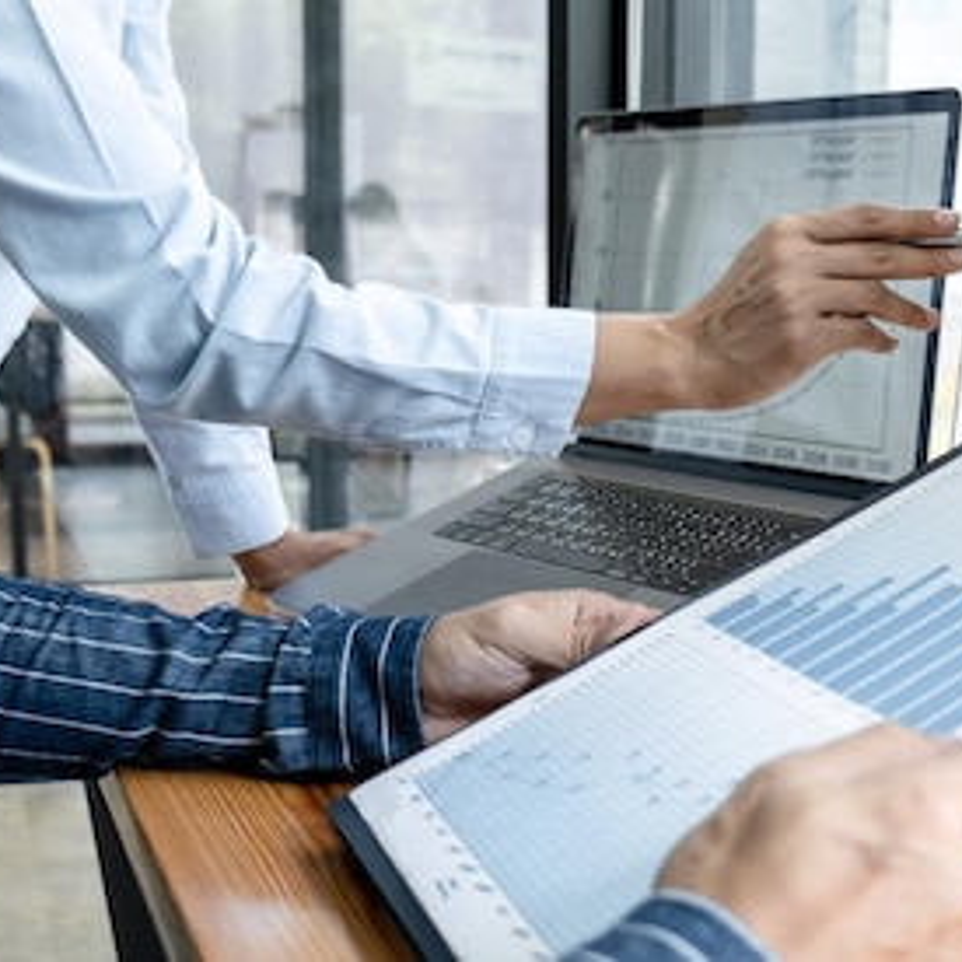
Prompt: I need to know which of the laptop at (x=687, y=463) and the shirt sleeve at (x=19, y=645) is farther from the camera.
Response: That's the laptop.

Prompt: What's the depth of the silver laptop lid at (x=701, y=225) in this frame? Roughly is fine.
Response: That's 118 centimetres.

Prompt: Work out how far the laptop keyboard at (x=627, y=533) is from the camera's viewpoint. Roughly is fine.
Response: About 108 centimetres from the camera.

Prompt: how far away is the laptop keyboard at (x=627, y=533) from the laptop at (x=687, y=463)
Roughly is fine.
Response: They're about 12 centimetres apart.

